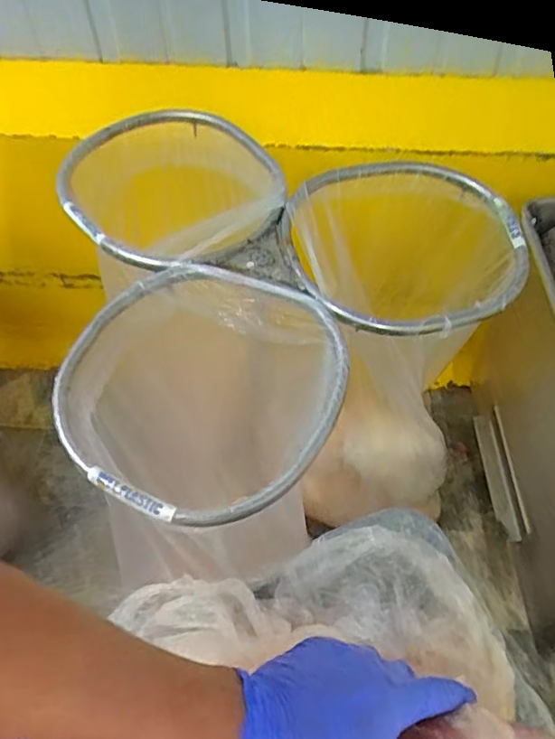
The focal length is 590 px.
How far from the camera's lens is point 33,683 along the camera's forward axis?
28.3cm

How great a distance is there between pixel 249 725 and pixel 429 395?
4.022ft

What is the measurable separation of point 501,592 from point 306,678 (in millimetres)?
1040

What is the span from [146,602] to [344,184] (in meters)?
0.606

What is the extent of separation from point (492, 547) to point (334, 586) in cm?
86.6

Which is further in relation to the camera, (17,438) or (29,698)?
(17,438)

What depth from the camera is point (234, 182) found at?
1.000 m

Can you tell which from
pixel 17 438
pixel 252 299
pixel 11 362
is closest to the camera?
pixel 252 299

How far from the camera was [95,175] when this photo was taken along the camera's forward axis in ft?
2.891

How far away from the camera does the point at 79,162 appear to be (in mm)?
853

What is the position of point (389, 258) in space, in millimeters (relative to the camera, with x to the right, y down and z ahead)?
(182, -180, 965)

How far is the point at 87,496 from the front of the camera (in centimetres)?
144.3

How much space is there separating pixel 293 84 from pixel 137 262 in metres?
0.582

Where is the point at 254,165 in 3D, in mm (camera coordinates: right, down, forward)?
(-38, -338, 982)

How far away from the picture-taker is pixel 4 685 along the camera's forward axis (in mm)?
278

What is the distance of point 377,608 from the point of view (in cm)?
53.2

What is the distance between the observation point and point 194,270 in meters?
0.746

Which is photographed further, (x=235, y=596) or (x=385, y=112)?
(x=385, y=112)

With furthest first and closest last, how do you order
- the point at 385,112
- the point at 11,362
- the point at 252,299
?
the point at 11,362 > the point at 385,112 > the point at 252,299

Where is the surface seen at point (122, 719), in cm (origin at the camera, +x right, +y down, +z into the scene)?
(-7.9, 17.8, 30.1)

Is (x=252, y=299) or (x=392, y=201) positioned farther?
(x=392, y=201)

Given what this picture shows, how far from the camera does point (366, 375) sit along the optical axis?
3.356 feet

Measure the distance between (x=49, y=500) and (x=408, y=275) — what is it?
3.325 feet
